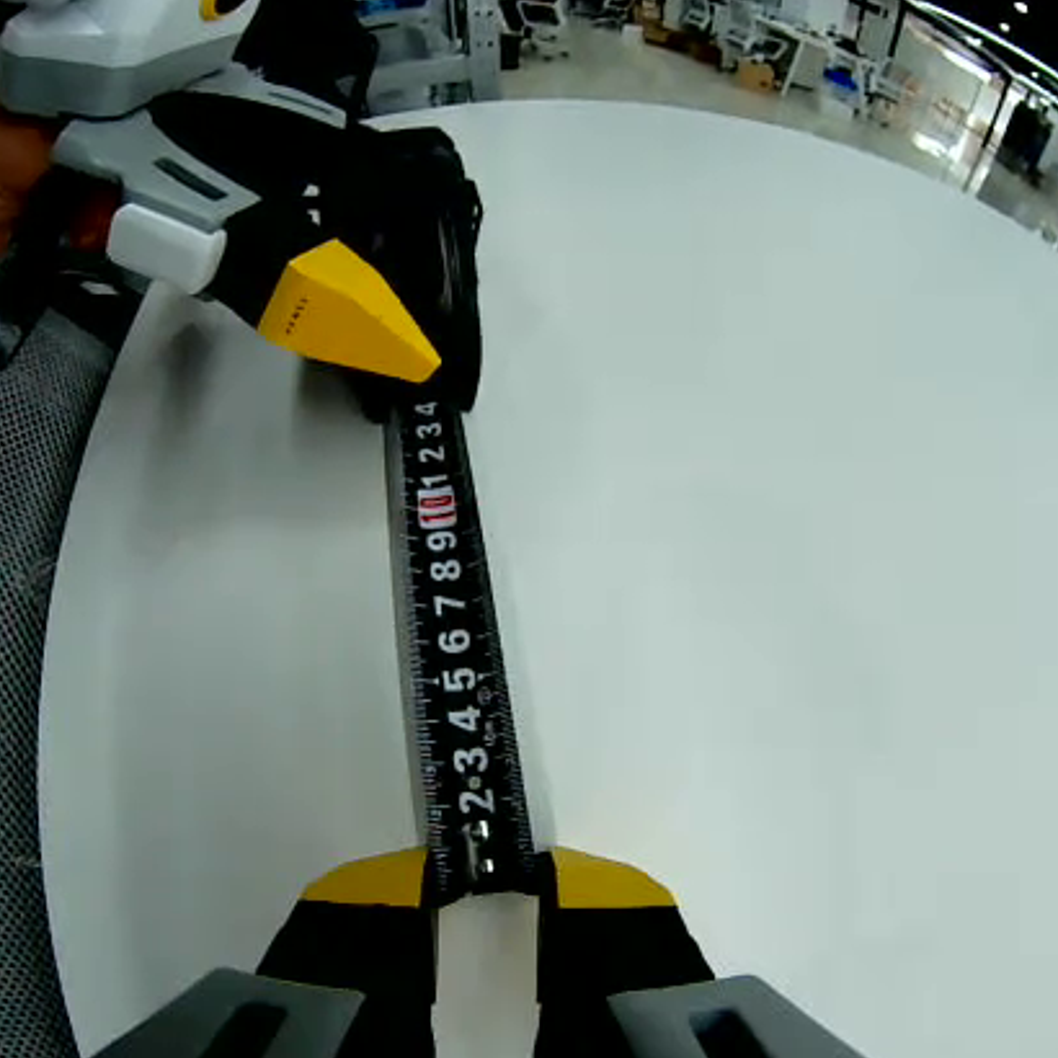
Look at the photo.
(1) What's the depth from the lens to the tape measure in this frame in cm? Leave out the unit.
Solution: 10.7
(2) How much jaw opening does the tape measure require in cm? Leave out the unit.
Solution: 2.3
